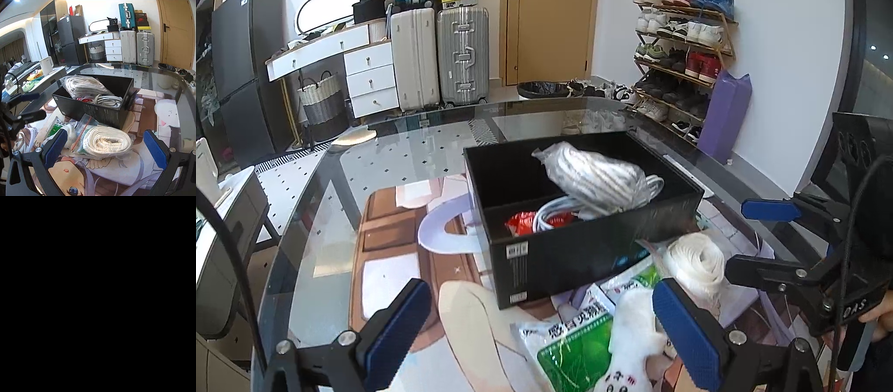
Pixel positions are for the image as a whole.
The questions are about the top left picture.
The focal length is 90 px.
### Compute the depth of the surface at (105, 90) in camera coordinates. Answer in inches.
7.7 inches

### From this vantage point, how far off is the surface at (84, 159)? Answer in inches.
5.6 inches

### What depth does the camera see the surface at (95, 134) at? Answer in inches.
5.8 inches

